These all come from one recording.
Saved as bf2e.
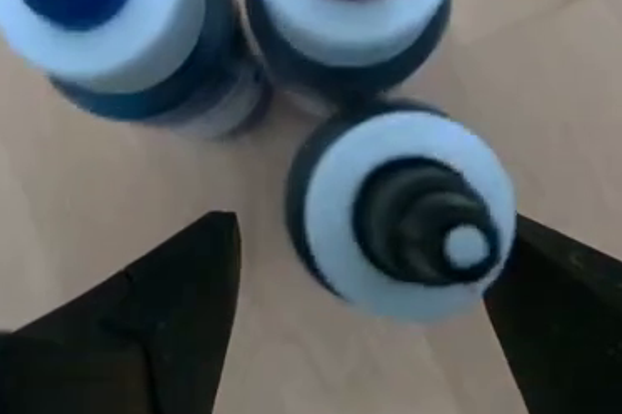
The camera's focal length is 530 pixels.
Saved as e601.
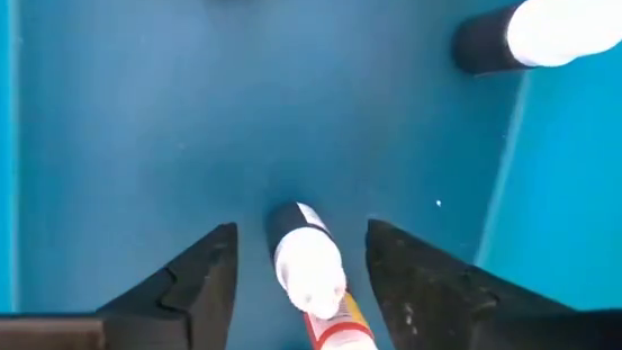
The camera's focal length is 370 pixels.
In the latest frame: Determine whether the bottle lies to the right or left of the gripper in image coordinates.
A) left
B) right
B
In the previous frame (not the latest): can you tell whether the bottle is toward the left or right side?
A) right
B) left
B
